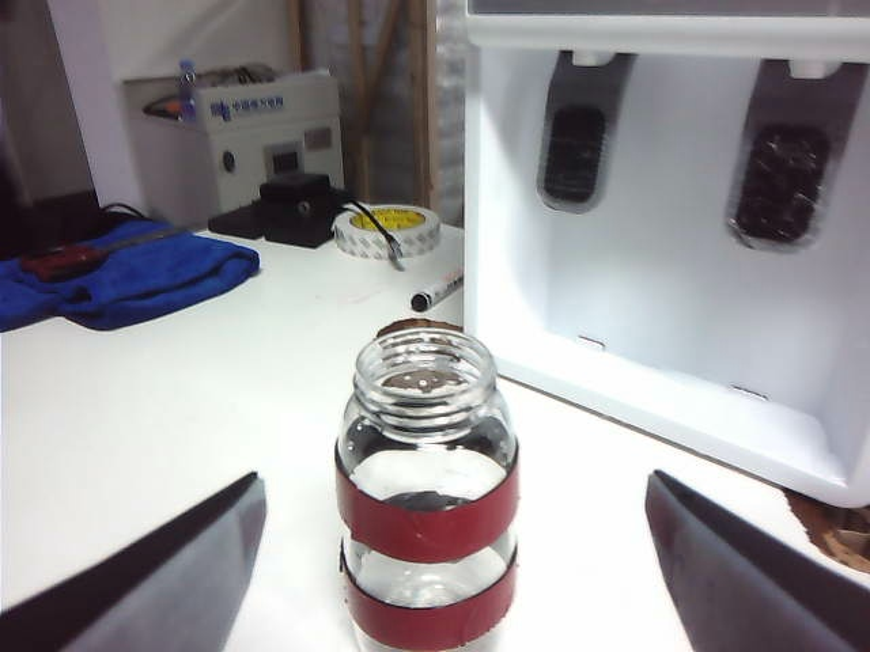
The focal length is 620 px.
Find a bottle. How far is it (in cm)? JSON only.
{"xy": [427, 444], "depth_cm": 18.1}
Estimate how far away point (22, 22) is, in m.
3.162
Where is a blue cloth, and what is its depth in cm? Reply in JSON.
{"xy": [152, 279], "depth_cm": 51.9}
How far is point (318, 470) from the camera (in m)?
0.344
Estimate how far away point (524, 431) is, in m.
0.374
